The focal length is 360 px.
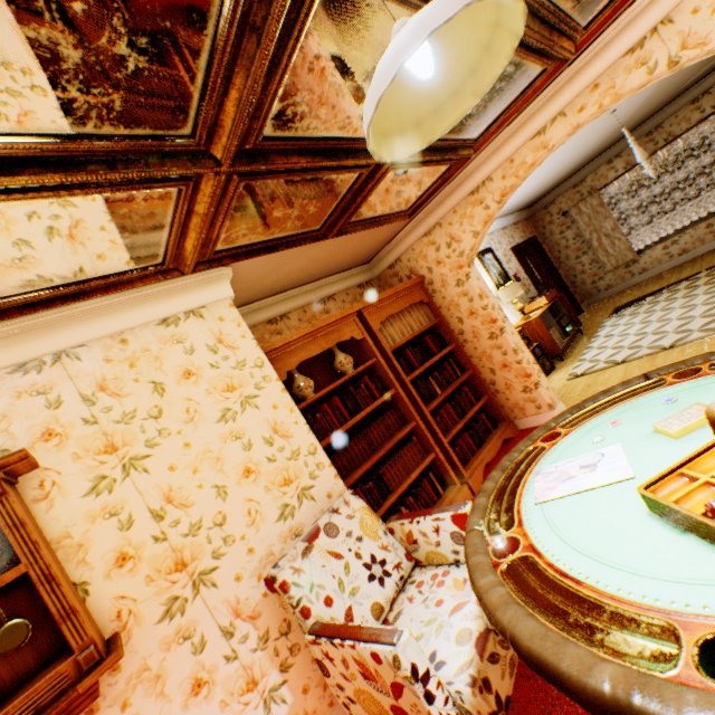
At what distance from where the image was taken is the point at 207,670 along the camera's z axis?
201cm

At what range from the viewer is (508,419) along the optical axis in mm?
5008

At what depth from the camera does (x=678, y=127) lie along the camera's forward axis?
25.0ft

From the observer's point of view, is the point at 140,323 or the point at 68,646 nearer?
the point at 68,646

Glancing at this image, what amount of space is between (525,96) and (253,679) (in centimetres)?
475

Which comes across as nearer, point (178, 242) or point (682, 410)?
point (682, 410)

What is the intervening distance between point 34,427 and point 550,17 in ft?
12.8

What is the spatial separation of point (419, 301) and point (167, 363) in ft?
10.7

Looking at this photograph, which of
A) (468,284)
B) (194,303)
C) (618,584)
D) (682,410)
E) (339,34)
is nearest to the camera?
(618,584)

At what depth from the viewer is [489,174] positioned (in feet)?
12.9

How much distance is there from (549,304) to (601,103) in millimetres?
4540

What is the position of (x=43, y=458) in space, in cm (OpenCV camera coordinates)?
(-172, 55, 195)

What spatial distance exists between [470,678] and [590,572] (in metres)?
0.96

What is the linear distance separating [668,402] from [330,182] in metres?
2.36

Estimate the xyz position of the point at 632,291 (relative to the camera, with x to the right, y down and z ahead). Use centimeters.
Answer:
(664, -160, 862)

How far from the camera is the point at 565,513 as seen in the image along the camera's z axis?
1.21 meters

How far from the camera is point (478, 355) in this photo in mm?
4926

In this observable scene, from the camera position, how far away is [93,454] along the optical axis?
6.81 feet

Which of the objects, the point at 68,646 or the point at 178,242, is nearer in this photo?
the point at 68,646

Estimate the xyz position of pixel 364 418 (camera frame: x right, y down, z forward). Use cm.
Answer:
(8, 70, 409)

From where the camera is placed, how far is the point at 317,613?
1.98 meters

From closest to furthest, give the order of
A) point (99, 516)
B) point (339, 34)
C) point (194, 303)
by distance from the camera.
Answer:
point (339, 34)
point (99, 516)
point (194, 303)

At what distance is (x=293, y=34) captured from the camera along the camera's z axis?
1.38 m
